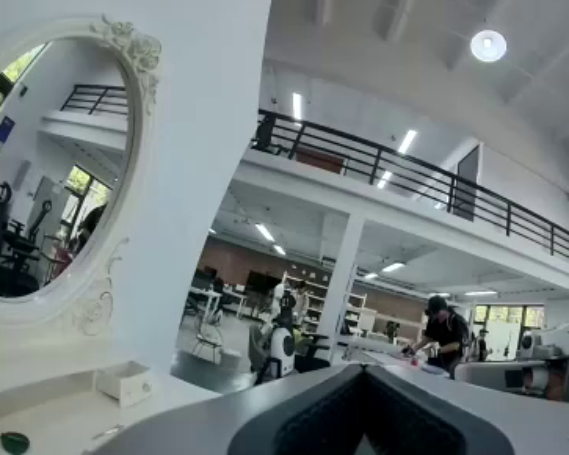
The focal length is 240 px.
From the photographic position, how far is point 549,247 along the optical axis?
259.8 centimetres

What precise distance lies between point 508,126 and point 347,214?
3.965 m

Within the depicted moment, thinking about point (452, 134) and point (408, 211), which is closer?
point (408, 211)

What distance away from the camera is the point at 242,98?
42.92 inches

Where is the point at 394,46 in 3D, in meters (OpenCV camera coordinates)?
(1.748, -3.454, 3.518)

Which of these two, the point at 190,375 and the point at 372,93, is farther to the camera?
the point at 372,93

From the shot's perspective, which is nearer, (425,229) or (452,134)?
(425,229)

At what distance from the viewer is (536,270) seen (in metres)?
2.451

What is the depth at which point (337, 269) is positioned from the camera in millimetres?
2790

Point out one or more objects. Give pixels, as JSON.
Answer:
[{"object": "box", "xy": [124, 388]}]

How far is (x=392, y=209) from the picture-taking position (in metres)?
2.918

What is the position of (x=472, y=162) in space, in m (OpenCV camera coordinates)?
(3.580, -1.415, 3.602)

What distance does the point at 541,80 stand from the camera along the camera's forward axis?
7.099 feet

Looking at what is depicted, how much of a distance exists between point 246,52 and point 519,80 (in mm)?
4898

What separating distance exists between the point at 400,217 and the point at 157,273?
9.318ft

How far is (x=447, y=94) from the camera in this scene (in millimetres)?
3395

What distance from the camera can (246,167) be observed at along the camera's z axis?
3.251 metres

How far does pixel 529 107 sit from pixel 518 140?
720mm
